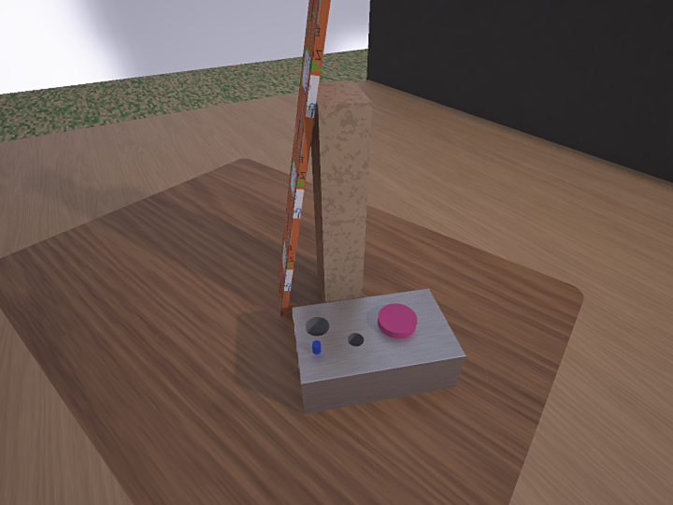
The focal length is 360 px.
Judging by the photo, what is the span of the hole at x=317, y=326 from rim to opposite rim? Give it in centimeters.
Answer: about 1.8 centimetres
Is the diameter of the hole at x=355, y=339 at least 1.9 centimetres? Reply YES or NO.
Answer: NO
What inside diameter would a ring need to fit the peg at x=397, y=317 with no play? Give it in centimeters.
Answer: about 2.9 centimetres
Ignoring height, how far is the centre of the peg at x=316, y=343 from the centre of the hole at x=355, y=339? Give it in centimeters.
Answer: about 2.9 centimetres
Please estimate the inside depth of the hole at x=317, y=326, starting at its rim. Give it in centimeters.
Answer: about 1.9 centimetres
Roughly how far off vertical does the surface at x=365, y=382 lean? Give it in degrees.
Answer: about 0°
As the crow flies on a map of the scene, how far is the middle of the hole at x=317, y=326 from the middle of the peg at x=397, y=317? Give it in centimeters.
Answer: about 6.0 centimetres
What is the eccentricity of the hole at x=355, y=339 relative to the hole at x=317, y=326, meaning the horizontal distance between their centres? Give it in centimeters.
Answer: about 3.1 centimetres
